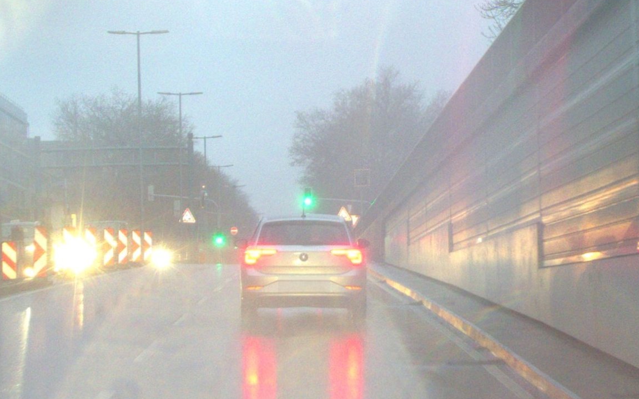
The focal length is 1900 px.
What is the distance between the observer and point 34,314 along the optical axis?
4356 centimetres

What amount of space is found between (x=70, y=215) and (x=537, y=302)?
18.1 metres

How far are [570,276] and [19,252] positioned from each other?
18879 millimetres

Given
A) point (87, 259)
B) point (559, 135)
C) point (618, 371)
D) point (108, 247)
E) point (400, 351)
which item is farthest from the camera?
point (108, 247)

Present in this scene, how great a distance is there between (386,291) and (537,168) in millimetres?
2932

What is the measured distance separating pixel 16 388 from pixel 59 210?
411 centimetres

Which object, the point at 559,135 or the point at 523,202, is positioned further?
the point at 523,202

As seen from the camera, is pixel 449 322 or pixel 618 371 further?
pixel 449 322

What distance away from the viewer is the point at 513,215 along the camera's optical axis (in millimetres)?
25253

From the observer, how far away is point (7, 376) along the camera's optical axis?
38.5m

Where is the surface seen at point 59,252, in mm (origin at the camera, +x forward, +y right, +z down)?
(38748, -5301, 1066)

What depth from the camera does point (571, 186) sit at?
64.7ft

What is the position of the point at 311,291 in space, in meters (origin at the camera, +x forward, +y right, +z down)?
(24.39, -0.10, 1.18)

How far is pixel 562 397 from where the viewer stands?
48.5ft

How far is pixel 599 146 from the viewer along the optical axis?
18.0 metres

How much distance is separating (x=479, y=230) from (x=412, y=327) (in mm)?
7147

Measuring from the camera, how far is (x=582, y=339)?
62.0 feet

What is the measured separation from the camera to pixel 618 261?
16.4 meters

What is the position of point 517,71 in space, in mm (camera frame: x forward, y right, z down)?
(26838, 2781, -1785)

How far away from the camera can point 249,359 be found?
24.4 meters

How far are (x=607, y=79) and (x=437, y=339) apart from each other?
7757 millimetres

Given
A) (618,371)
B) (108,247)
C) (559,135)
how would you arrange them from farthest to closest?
(108,247) > (559,135) > (618,371)

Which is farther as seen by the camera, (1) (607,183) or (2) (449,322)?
(2) (449,322)
